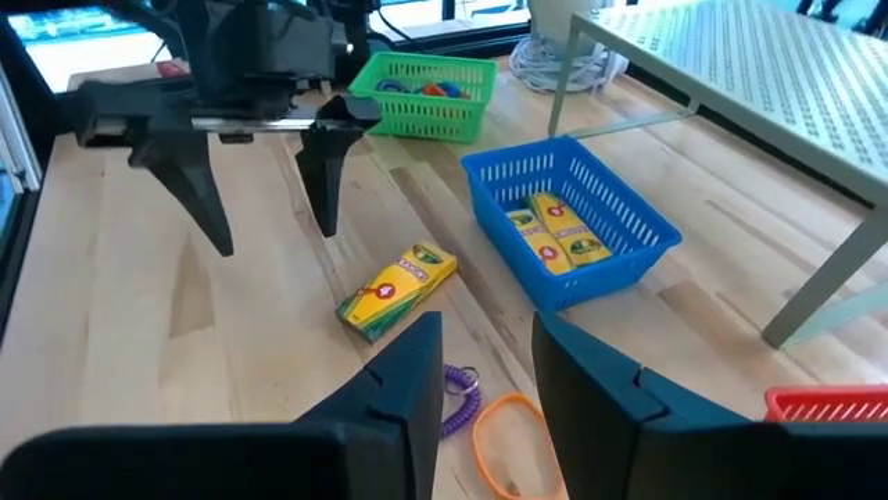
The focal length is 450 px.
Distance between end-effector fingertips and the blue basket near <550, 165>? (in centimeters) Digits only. 33.7
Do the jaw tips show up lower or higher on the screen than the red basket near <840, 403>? higher
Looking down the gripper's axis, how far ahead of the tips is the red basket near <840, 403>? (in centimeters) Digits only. 9.7
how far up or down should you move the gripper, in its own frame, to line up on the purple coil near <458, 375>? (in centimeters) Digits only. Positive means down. 12.2
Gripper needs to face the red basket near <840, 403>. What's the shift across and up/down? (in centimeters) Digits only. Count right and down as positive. (19.5, 10.4)
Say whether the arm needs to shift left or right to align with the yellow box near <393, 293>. left
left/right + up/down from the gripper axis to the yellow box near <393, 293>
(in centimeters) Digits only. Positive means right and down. (-5.5, 9.2)
